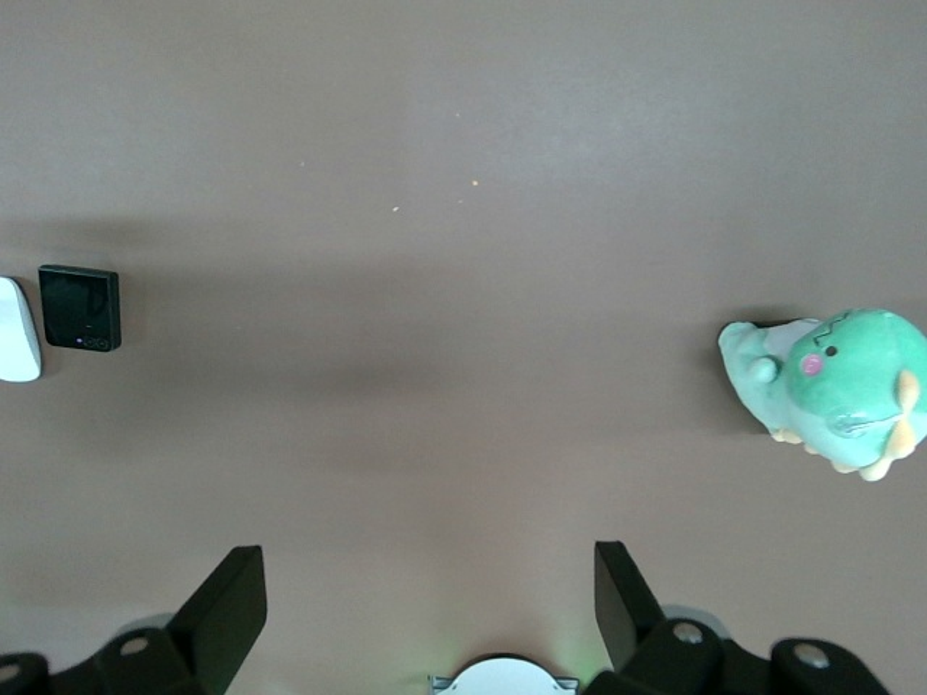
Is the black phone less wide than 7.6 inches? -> Yes.
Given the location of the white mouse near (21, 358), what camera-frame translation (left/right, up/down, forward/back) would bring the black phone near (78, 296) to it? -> Left 2.9 inches, down 2.5 inches and forward 0.8 inches.
